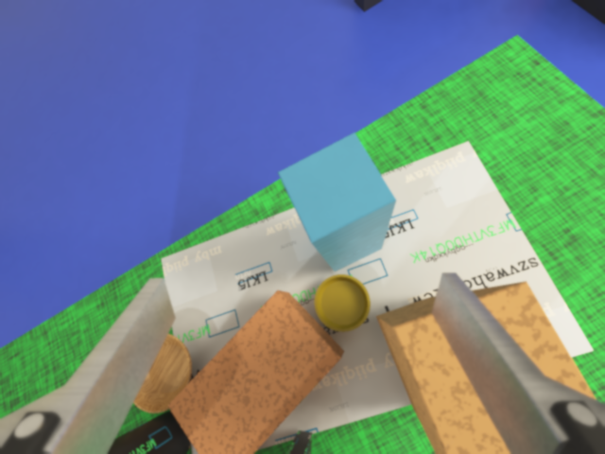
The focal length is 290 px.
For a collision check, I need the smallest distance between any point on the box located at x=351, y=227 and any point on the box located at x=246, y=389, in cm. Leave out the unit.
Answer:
5.6
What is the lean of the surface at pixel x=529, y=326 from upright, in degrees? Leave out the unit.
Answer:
90
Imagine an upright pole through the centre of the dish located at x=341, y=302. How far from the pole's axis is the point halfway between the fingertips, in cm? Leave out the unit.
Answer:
0.2
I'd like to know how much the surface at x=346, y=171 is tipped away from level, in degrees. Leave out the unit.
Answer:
0
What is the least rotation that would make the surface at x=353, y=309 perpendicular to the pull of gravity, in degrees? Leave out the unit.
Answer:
0
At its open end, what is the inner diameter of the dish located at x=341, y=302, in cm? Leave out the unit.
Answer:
5.6
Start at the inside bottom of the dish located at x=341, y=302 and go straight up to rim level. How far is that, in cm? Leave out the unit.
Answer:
1.1
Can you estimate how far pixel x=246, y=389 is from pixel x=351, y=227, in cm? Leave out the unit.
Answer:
19.9
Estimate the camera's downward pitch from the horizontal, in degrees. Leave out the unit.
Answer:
71
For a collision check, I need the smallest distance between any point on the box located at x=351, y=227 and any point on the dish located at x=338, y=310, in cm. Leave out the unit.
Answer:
0.5
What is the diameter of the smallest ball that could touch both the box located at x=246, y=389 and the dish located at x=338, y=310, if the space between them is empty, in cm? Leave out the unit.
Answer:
0.6
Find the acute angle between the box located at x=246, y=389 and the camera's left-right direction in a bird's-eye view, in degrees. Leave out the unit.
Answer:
45
